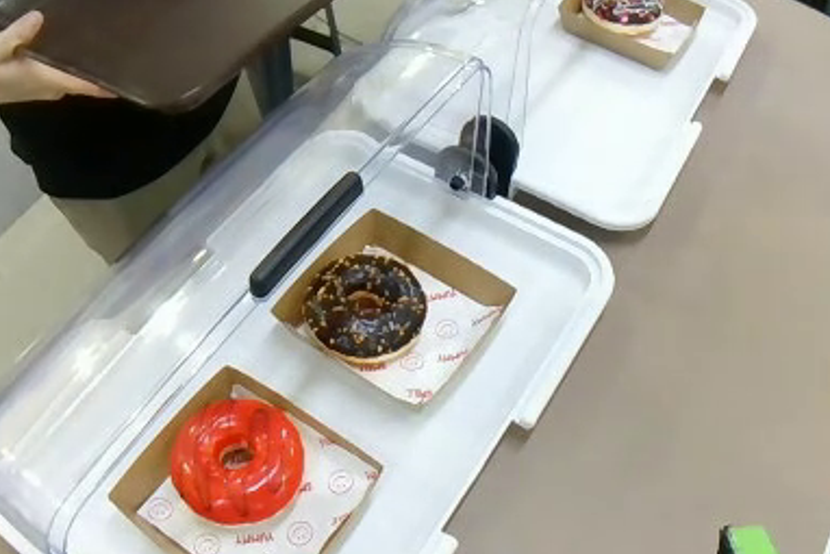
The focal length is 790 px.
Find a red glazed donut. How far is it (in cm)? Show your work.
Pixel: (237, 452)
Edges: (172, 462), (303, 462)
Apparent size = 303 - 172 = 131 px
True size ≈ 8.9 cm
Depth = focal length · true size / apparent size = 790 · 8.9 / 131 = 53.7 cm
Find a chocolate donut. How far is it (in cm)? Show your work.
Pixel: (368, 305)
Edges: (326, 348), (406, 268)
Apparent size = √((406 - 326)² + (348 - 268)²) = 113 px
True size ≈ 9.0 cm
Depth = focal length · true size / apparent size = 790 · 9.0 / 113 = 62.9 cm
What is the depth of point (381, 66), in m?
0.52
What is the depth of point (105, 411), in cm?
54.0
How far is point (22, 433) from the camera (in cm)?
52.0
